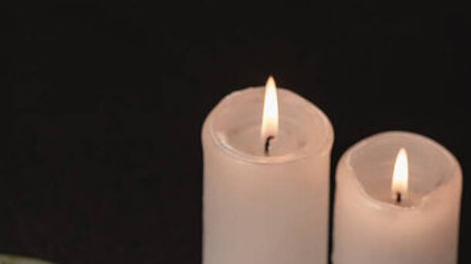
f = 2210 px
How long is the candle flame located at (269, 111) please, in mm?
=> Approximately 33 mm.
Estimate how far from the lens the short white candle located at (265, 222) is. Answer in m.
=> 1.063 m from the camera.
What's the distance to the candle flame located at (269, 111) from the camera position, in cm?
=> 106.4 cm.
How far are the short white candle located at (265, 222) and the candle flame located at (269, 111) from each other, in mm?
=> About 53 mm.
